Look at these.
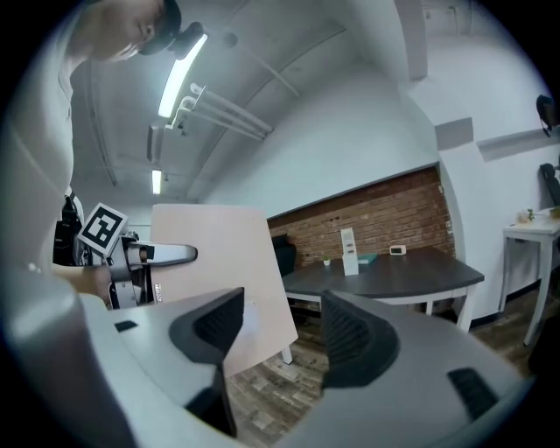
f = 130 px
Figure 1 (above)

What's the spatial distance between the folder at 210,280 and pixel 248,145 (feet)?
8.9 feet
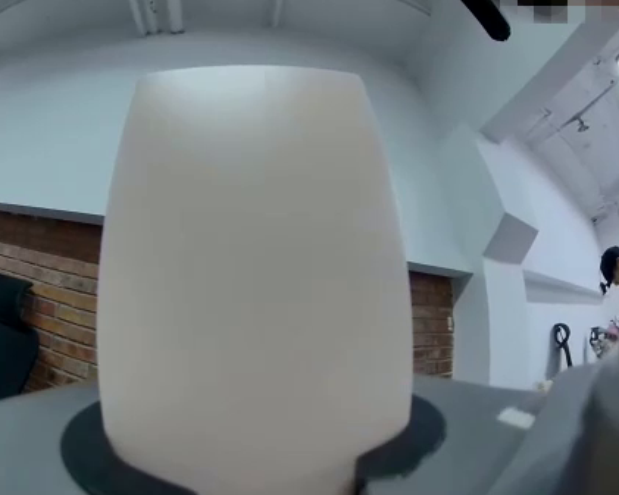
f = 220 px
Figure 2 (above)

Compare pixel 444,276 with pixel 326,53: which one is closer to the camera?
Pixel 444,276
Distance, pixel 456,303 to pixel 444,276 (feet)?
0.5 feet
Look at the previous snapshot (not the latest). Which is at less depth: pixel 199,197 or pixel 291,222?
Pixel 291,222
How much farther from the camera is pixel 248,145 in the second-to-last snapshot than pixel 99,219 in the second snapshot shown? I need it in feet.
5.9 feet
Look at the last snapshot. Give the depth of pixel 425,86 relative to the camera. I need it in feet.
4.6 feet
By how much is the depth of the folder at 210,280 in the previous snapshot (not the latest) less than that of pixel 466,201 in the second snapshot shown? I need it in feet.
2.6 feet
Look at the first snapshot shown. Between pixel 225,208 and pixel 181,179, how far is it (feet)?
13.7 feet
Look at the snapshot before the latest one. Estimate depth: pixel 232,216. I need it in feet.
0.9 feet
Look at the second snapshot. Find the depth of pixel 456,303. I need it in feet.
3.2 feet
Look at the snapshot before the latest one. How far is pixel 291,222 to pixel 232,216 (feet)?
5.0 feet
